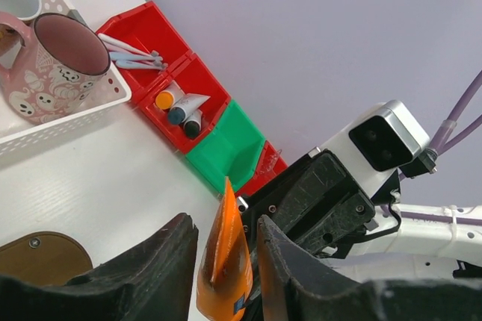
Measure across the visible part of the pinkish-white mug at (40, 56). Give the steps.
Real size ~ 12.1 cm
Edge pixels: (1, 78), (91, 30)
Apparent size = sqrt((91 - 1)**2 + (78 - 30)**2) = 102 px
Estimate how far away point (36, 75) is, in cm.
36.2
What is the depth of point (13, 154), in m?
0.390
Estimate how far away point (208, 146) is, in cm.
69.1
